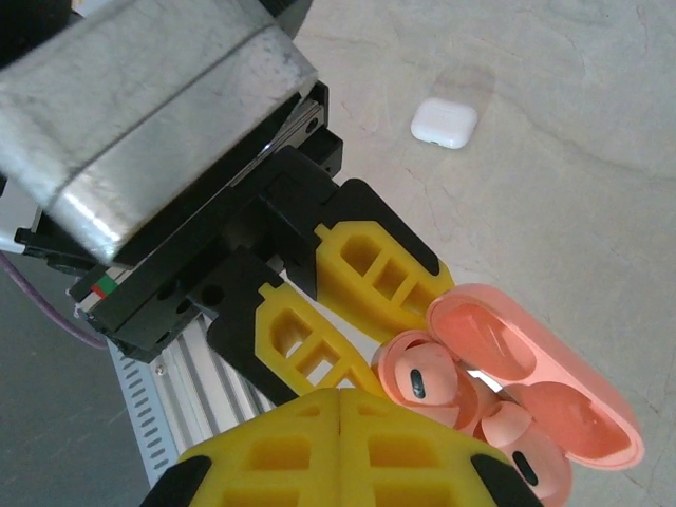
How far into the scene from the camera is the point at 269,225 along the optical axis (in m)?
0.126

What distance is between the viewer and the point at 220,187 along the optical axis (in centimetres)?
11.0

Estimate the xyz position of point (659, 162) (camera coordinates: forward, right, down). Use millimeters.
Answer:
(355, 282, -80)

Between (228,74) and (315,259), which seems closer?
(228,74)

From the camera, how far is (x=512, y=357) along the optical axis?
0.344ft

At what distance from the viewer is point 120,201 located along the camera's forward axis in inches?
3.22

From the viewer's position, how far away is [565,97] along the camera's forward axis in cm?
39.2

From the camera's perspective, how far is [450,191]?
0.400m

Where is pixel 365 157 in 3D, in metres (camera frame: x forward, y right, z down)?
(0.434, 0.034, -0.101)

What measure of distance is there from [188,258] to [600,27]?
47.3cm

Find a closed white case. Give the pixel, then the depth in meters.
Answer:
(445,121), 0.399 meters

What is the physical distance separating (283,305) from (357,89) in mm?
405

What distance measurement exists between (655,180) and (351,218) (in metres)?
0.363

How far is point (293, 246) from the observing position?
0.411ft

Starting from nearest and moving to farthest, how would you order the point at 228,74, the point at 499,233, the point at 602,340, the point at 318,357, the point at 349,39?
1. the point at 228,74
2. the point at 318,357
3. the point at 602,340
4. the point at 499,233
5. the point at 349,39

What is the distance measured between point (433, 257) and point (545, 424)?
5.1 centimetres

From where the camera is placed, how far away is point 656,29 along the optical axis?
1.263ft

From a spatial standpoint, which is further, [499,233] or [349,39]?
[349,39]
